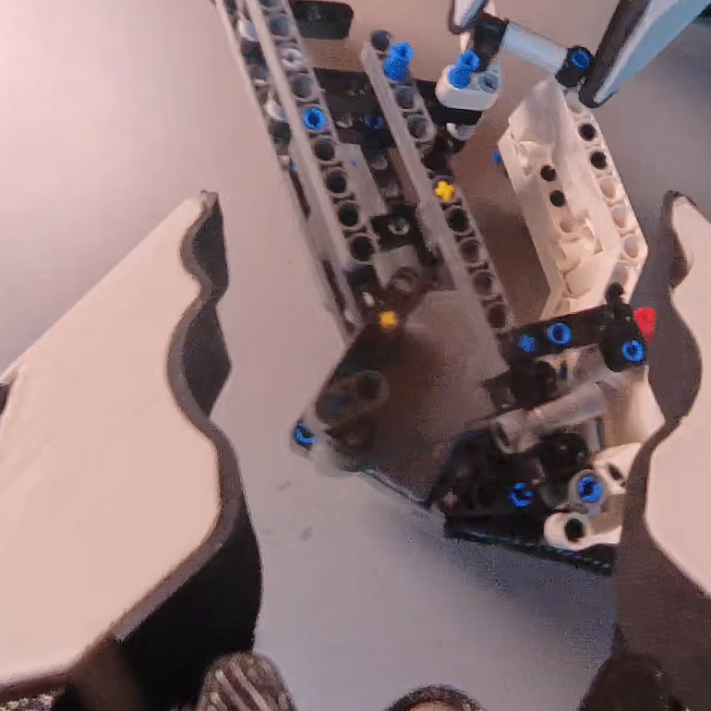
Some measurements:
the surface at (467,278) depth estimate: 16.3 centimetres
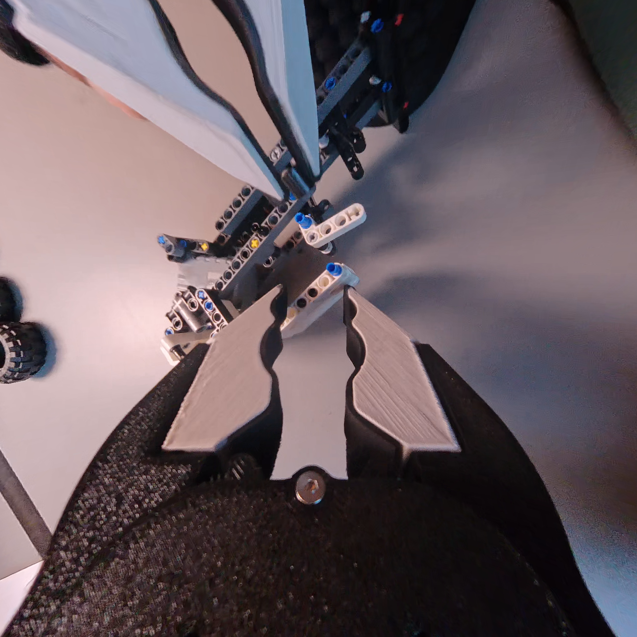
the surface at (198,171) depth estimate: 21.6 centimetres
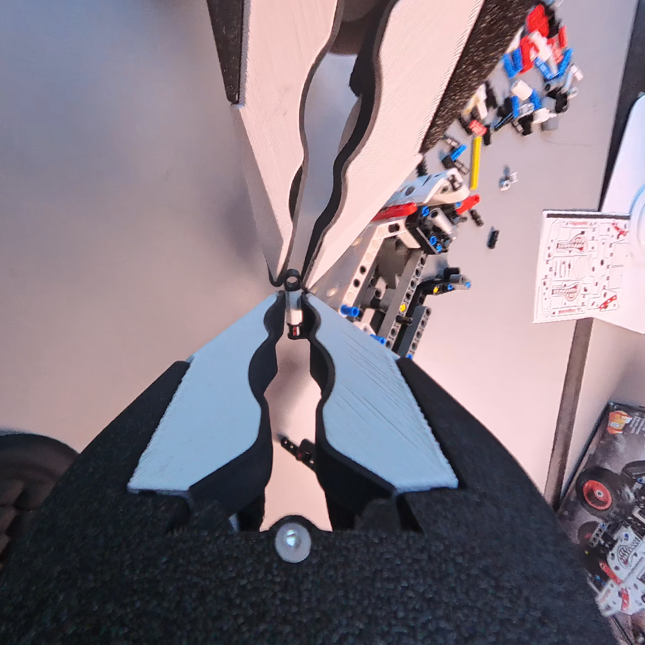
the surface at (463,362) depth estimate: 31.7 centimetres
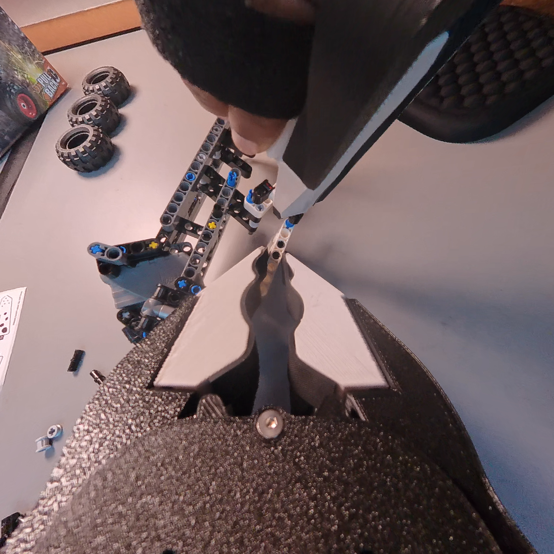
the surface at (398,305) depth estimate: 16.3 centimetres
